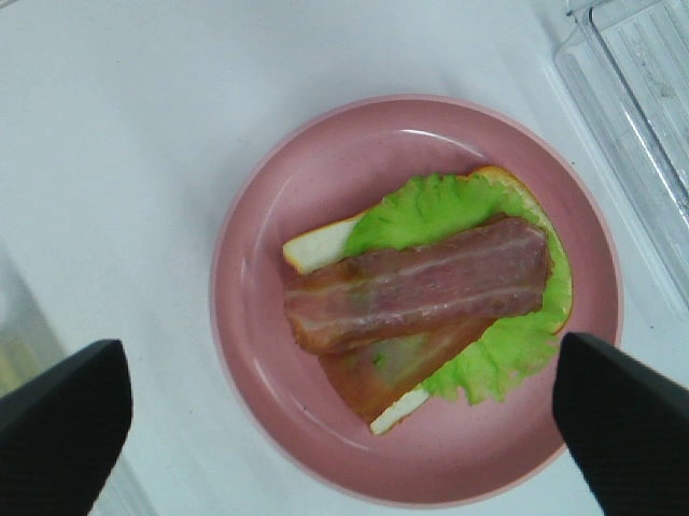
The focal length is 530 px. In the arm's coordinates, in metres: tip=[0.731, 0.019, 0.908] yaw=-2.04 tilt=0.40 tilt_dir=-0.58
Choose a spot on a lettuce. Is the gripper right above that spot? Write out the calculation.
Lettuce: at (434, 206)
Going straight down, the gripper lands at: (321, 307)
Offset right in the picture ≈ 0.056 m
Offset up in the picture ≈ 0.051 m
Picture right, in the arm's axes = (cos(yaw), sin(yaw)) = (cos(-2.04), sin(-2.04)) = (-0.452, -0.892)
Picture up, in the arm's axes = (-sin(yaw), cos(yaw)) = (0.892, -0.452)
Move = offset right · picture right + offset up · picture up = 0.056 · (-0.452, -0.892) + 0.051 · (0.892, -0.452) = (0.020, -0.073) m
Goal = tip + move = (0.731, 0.019) + (0.020, -0.073) = (0.751, -0.054) m
Length of the move = √(0.020² + (-0.073)²) = 0.076 m
Lined up (within 0.02 m)? 0.076 ≥ 0.02, so no
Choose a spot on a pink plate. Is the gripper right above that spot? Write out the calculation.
Pink plate: at (458, 452)
Going straight down, the gripper lands at: (321, 307)
Offset right in the picture ≈ 0.074 m
Offset up in the picture ≈ -0.077 m
Picture right, in the arm's axes = (cos(yaw), sin(yaw)) = (cos(-2.04), sin(-2.04)) = (-0.452, -0.892)
Picture up, in the arm's axes = (-sin(yaw), cos(yaw)) = (0.892, -0.452)
Move = offset right · picture right + offset up · picture up = 0.074 · (-0.452, -0.892) + (-0.077) · (0.892, -0.452) = (-0.102, -0.031) m
Goal = tip + move = (0.731, 0.019) + (-0.102, -0.031) = (0.629, -0.012) m
Length of the move = √((-0.102)² + (-0.031)²) = 0.107 m
Lined up (within 0.02 m)? 0.107 ≥ 0.02, so no
